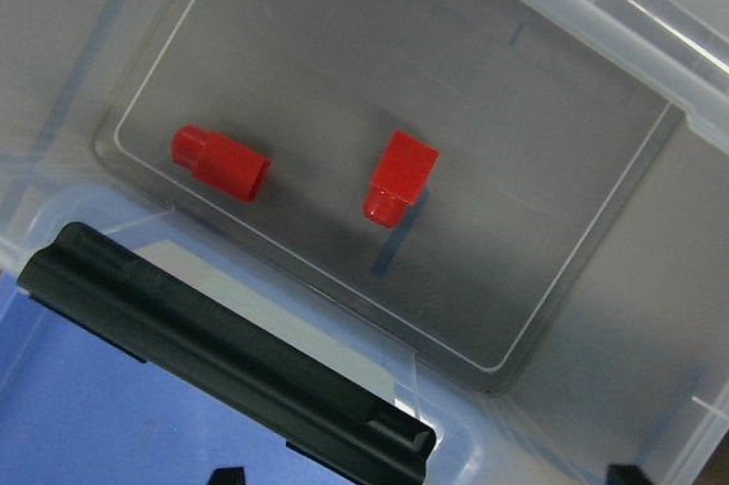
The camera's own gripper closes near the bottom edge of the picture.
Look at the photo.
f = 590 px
How big is the sideways gap from the hand to the blue tray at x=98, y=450, and which way?
Answer: 21.1 cm to the left
Tell me the distance from the viewpoint to the blue tray.
Answer: ~40.8 cm
